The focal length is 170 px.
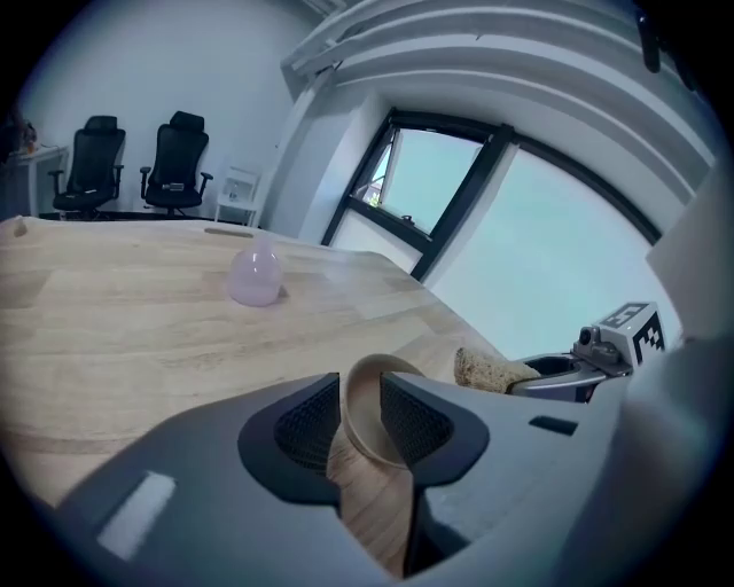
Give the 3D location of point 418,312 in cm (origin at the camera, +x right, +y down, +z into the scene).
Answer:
(14.8, 6.4, 47.6)

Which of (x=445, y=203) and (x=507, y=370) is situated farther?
(x=445, y=203)

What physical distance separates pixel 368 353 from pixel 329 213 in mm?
1450

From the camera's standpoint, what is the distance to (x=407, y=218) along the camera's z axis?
136.0cm

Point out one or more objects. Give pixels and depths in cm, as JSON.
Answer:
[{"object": "small white side table", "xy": [239, 192], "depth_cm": 150.8}]

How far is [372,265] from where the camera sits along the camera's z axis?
63.1 cm

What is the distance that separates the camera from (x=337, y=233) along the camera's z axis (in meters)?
1.561

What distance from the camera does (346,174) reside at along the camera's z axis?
50.52 inches

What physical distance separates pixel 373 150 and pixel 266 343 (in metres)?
1.639

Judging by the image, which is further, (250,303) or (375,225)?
(375,225)

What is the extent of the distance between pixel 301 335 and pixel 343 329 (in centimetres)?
7.3

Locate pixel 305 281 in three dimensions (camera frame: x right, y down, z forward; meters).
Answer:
(-0.119, -0.017, 0.332)

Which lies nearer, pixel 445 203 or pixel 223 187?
pixel 445 203

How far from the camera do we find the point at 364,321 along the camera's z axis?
1.029 feet

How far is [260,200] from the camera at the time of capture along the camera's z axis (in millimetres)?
1532

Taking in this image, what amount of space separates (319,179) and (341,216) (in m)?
0.372

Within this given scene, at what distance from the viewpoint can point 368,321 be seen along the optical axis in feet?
1.055

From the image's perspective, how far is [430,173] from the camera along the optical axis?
3.663ft
